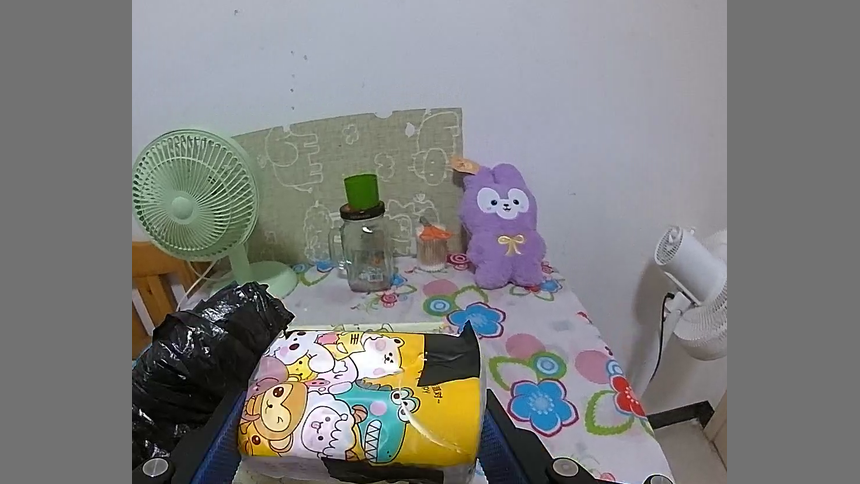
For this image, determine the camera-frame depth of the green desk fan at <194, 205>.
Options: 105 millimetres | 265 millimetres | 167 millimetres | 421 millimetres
421 millimetres
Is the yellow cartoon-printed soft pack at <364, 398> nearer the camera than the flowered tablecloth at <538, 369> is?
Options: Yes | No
Yes
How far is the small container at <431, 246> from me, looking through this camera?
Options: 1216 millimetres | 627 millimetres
627 millimetres
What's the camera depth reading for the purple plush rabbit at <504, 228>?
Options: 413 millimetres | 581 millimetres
581 millimetres
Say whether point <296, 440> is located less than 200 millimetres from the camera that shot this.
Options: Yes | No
Yes
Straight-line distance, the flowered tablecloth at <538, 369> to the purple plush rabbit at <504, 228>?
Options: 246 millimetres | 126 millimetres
246 millimetres
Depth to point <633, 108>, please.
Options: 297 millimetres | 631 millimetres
631 millimetres
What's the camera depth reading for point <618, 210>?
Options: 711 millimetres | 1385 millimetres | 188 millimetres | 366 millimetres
711 millimetres
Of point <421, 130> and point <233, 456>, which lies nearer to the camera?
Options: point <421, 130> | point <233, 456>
point <233, 456>
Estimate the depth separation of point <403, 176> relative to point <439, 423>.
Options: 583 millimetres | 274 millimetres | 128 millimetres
583 millimetres
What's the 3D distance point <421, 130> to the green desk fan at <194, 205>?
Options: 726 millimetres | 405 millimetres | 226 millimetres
405 millimetres
